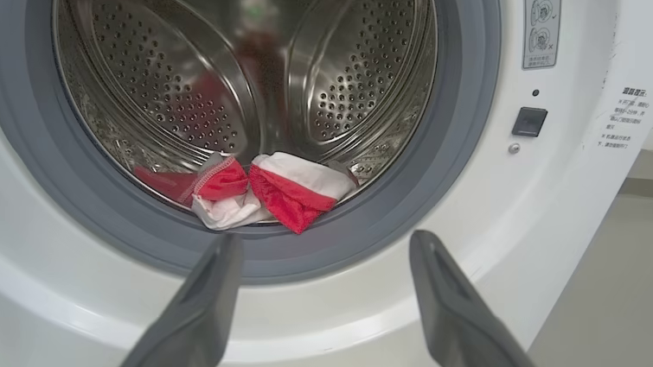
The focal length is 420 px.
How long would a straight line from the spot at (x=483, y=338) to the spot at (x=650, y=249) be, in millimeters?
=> Approx. 1373 mm
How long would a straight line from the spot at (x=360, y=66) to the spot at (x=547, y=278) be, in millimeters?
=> Approx. 402 mm
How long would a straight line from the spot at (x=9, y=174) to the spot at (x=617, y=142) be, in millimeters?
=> Approx. 446 mm
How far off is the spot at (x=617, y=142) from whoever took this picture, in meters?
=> Approx. 0.320 m
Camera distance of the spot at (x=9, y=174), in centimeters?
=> Approx. 28.7 cm
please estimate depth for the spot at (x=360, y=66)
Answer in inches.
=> Approx. 25.4 in
